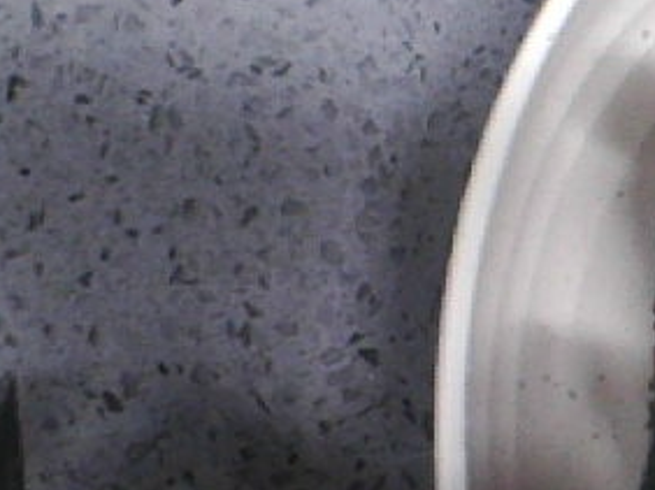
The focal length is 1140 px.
> What's the depth of the surface at (609, 168) in this frame (centimetres)? No need to be exact. Return JSON.
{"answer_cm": 16}
> In this picture, how far from the camera is the surface at (609, 47) (centimetres)? No need to be exact. Return JSON.
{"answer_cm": 15}
> Determine the distance from the surface at (570, 275) to the surface at (238, 451). Use centimetres. No need to be exact. Return JSON.
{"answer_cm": 5}
> what's the real distance the surface at (428, 219) to the surface at (609, 168)
Use centimetres. No need to be exact. Return JSON.
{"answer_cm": 3}
> For this image, determine the depth of the surface at (110, 358). Use centimetres. No need to be exact. Return JSON.
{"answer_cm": 14}
> Need depth of the surface at (428, 219) from the camera. Use centimetres. No need to be exact. Return JSON.
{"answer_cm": 15}
> Give me the range from the camera to the surface at (570, 275). Use centimetres. No need to be exact. Return JSON.
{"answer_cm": 15}
> How far away from the viewer does the surface at (238, 451) sit (centimetres)? No need to be exact. Return JSON.
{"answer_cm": 14}
